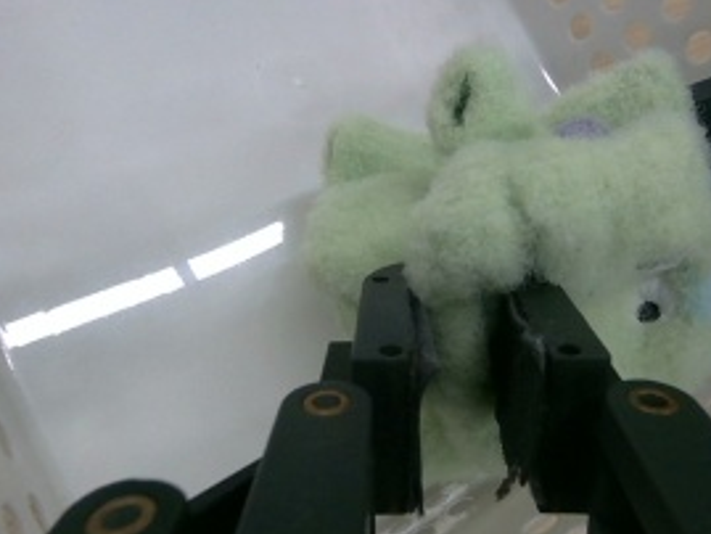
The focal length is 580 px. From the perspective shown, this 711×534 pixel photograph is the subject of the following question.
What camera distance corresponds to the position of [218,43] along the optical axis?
6.70 inches

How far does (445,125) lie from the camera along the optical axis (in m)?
0.094

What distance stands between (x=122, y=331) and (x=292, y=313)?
0.041 metres

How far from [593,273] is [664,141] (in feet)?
0.074

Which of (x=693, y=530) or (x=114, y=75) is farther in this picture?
(x=114, y=75)

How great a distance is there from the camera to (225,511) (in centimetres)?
6.6

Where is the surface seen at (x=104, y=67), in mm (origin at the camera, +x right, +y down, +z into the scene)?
(-66, -53, 158)

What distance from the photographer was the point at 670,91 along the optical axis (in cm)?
9.6

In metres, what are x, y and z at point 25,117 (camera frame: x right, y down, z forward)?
(-0.080, -0.037, 0.148)

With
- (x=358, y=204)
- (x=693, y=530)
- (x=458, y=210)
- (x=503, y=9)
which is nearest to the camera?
(x=693, y=530)

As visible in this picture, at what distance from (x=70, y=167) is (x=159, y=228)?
0.084ft

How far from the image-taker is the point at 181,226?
0.153 metres

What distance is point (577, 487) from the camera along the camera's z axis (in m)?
0.070

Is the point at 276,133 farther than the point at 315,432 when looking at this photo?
Yes

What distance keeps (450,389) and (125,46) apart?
13.2cm

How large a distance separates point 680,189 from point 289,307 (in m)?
0.103

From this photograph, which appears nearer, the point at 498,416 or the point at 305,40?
the point at 498,416

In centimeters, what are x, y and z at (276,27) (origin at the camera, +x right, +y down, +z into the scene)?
(-2.4, -7.3, 17.8)

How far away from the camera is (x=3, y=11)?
154 mm

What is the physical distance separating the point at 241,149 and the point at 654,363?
0.119 metres

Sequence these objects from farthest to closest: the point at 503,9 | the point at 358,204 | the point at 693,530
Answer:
the point at 503,9, the point at 358,204, the point at 693,530

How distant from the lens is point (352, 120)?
0.368 ft

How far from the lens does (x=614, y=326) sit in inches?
3.58
